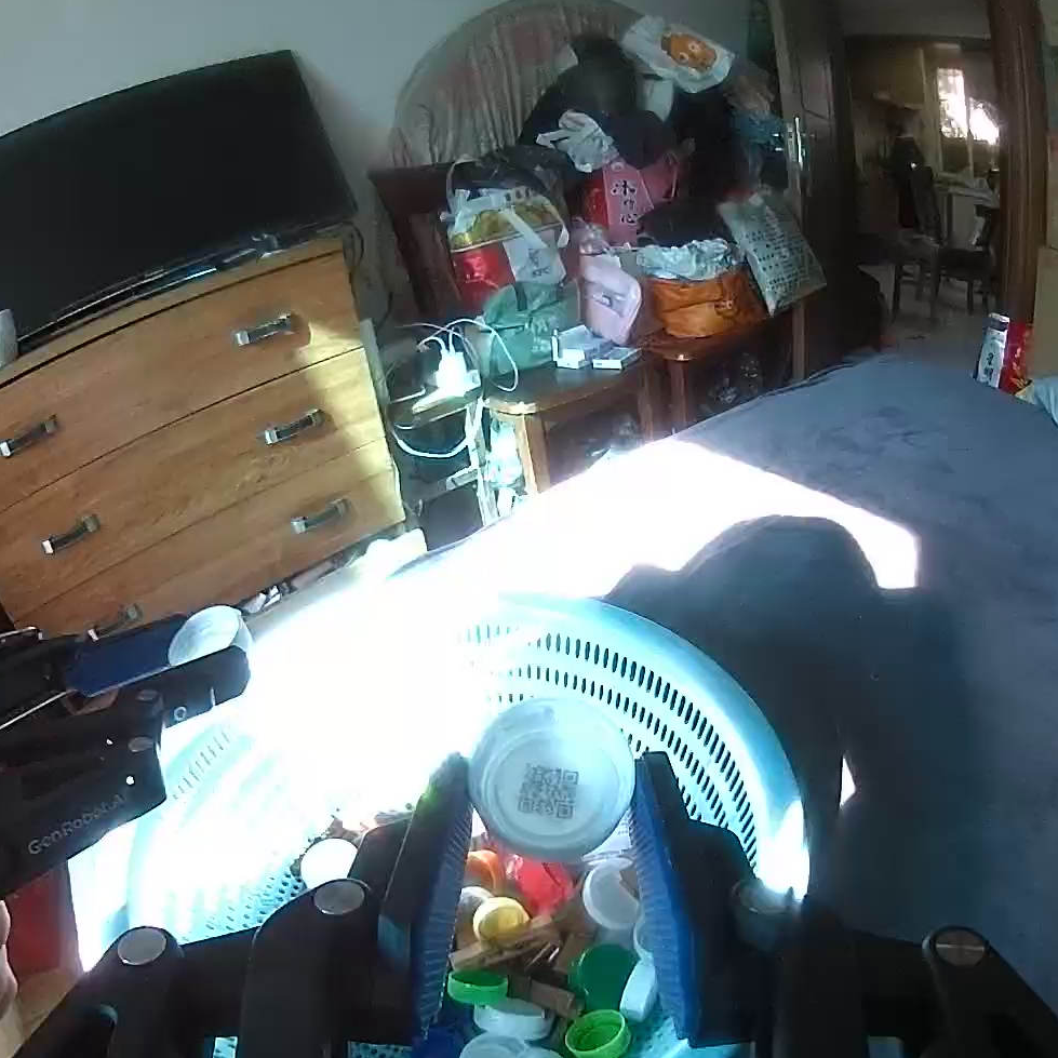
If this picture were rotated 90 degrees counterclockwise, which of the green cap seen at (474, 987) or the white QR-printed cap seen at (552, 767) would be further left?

The white QR-printed cap

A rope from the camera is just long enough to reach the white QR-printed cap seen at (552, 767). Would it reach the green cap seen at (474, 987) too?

No

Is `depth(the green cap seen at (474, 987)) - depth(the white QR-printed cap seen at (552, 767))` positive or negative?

Positive

